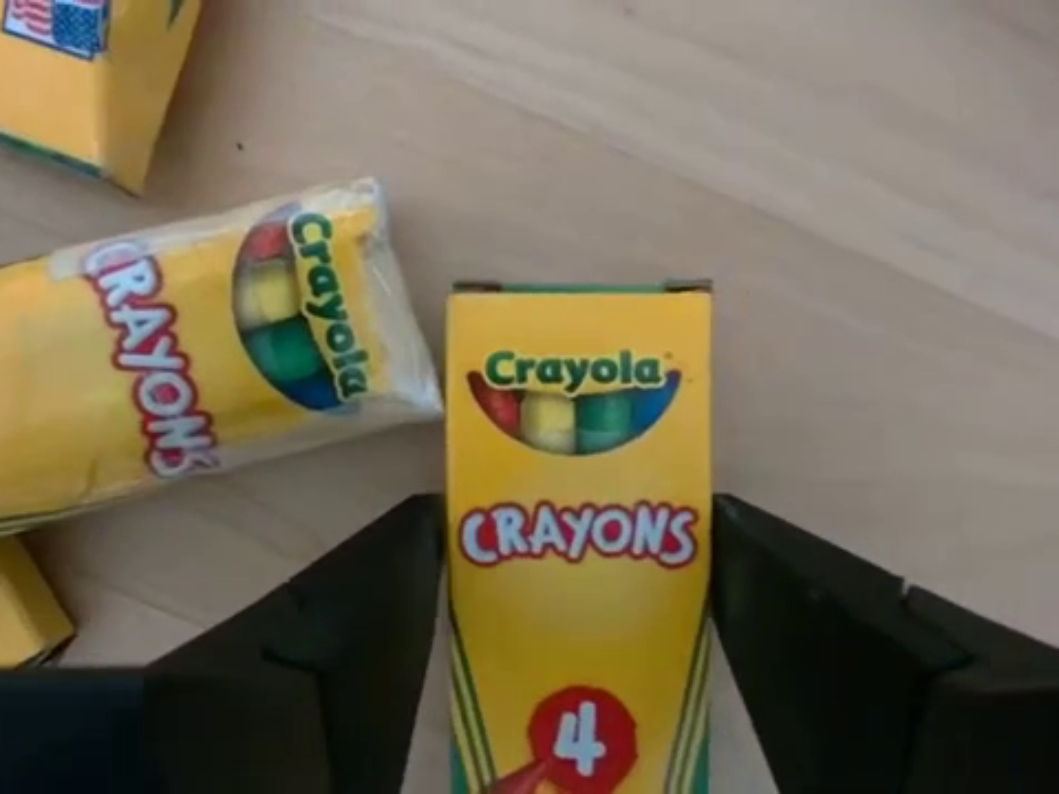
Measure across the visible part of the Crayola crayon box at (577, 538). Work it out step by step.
Real size ≈ 3.4 cm
Edge pixels: (448, 538), (707, 538)
Apparent size = 707 − 448 = 259 px
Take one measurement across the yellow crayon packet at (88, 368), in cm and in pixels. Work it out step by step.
Real size ≈ 3.2 cm
Edge pixels: (61, 250), (118, 497)
Apparent size = √((118 − 61)² + (497 − 250)²) = 253 px
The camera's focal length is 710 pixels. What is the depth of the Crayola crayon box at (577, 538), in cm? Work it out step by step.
Distance = focal length × real size / apparent size = 710 × 3.4 / 259 = 9.3 cm
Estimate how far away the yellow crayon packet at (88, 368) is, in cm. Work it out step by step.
Distance = focal length × real size / apparent size = 710 × 3.2 / 253 = 9.0 cm
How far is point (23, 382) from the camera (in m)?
0.086
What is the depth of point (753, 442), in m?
0.099
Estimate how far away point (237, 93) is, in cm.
9.3
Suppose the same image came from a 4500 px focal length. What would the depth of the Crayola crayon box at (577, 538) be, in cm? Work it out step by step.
Distance = focal length × real size / apparent size = 4500 × 3.4 / 259 = 59.1 cm
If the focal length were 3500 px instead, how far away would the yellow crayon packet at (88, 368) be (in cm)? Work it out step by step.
Distance = focal length × real size / apparent size = 3500 × 3.2 / 253 = 44.3 cm
